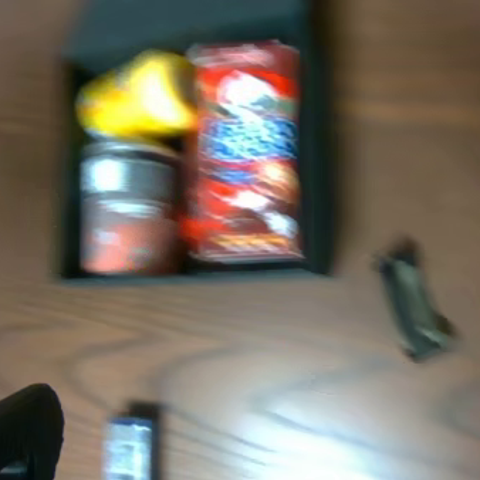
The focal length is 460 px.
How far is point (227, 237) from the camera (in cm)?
29.1
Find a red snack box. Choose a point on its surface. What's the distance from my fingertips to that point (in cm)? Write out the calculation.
Where the fingertips would meet: at (283, 422), depth ~ 9.5 cm
Red snack box: at (246, 193), depth ~ 29.1 cm
Ahead = object depth - fingertip depth = 29.1 - 9.5 = 19.6 cm
Right of the fingertips ~ -2.3 cm
Down from the fingertips ~ -7.2 cm
Distance = sqrt(ahead**2 + right**2 + down**2) = sqrt(19.6**2 + (-2.3)**2 + (-7.2)**2) = 21.0 cm
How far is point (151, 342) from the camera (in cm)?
40.0
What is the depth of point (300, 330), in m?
0.365
